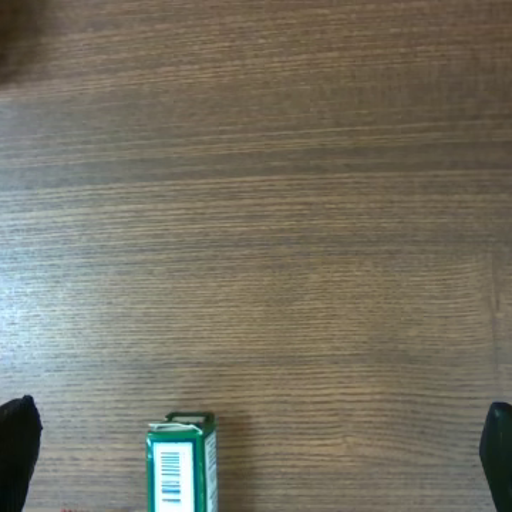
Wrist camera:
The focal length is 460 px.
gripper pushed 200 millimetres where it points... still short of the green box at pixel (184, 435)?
no
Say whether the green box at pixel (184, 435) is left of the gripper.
yes
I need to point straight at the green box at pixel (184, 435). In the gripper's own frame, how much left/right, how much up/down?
left by 34 millimetres / down by 85 millimetres
